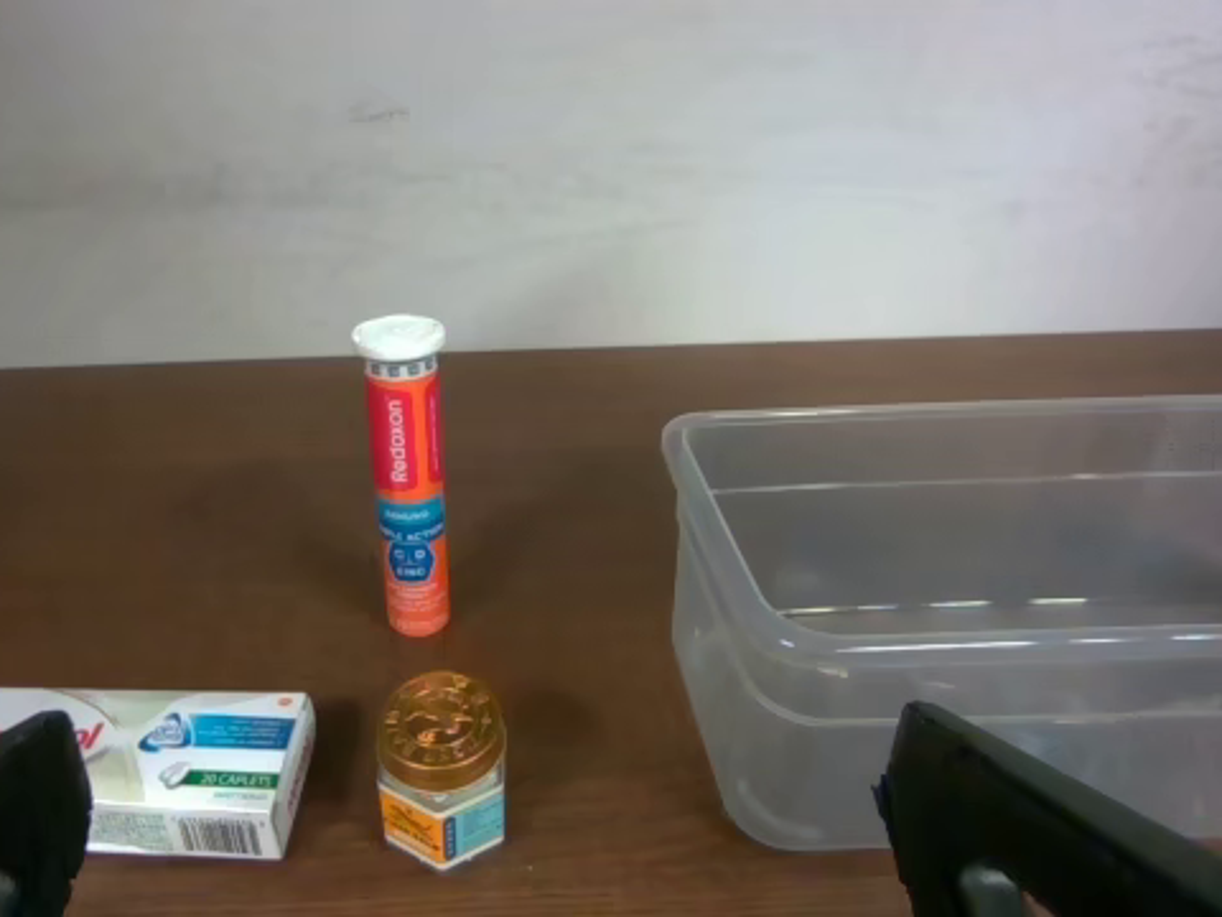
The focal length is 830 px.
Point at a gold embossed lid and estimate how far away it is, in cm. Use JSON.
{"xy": [444, 739], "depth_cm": 24.5}
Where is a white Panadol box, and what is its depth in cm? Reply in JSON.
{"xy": [194, 755], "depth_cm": 26.6}
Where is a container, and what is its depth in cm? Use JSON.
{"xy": [1019, 561], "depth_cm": 35.3}
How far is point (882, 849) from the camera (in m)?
0.265
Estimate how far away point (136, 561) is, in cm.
40.4
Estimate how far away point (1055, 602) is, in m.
0.364
